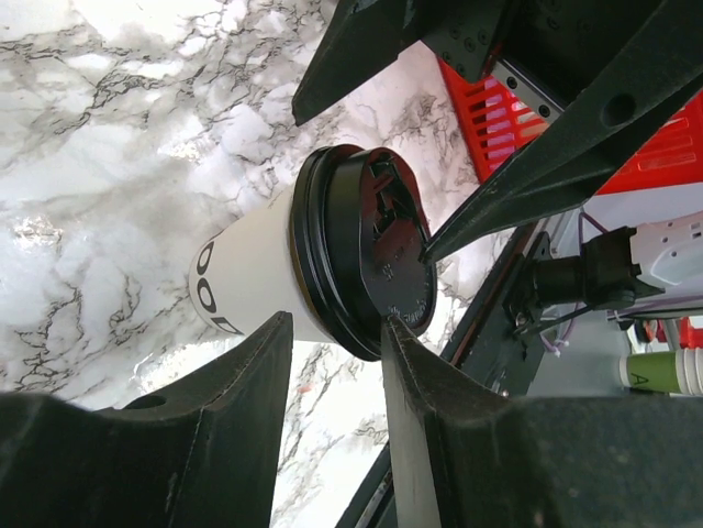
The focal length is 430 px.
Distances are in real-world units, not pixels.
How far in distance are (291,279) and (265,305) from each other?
29 mm

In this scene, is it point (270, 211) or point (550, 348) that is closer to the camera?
point (270, 211)

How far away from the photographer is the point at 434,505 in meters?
0.061

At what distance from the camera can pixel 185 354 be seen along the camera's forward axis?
0.240 m

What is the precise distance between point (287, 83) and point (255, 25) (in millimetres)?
44

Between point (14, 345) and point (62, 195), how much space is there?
0.239 ft

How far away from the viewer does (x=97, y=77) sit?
227mm

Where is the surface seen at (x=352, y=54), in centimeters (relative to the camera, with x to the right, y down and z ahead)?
(-0.1, -9.4, 18.8)

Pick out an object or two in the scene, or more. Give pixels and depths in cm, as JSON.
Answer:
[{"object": "lid", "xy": [378, 257], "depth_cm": 16.4}]

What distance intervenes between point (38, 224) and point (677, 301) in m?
0.973

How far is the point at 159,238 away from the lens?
0.239 meters

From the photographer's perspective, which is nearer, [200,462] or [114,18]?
[200,462]

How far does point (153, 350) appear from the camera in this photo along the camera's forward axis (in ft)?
0.748

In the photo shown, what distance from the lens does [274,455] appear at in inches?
4.37

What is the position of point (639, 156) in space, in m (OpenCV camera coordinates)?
(0.272, -0.107, 0.406)

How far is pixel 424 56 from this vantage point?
481 mm

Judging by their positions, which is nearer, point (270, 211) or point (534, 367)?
point (270, 211)

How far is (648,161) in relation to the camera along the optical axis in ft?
1.322
